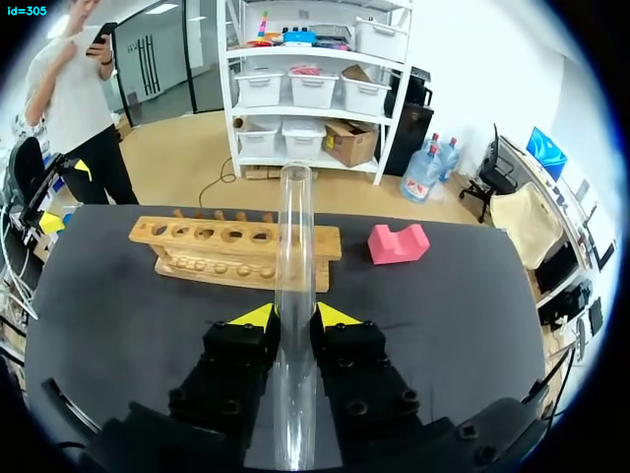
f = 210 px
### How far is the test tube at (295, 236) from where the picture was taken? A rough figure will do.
0.1 m

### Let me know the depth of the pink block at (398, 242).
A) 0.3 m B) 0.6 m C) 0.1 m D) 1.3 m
A)

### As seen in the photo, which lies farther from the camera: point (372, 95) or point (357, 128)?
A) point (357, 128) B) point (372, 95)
A)

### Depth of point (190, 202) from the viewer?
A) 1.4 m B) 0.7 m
A)

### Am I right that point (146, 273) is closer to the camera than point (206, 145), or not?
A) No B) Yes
B)

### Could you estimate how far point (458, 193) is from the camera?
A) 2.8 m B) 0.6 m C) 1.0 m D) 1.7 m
D)

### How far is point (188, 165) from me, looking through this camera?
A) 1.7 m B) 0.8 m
A)

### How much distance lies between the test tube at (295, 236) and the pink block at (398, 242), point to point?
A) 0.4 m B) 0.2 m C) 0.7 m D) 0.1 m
B)

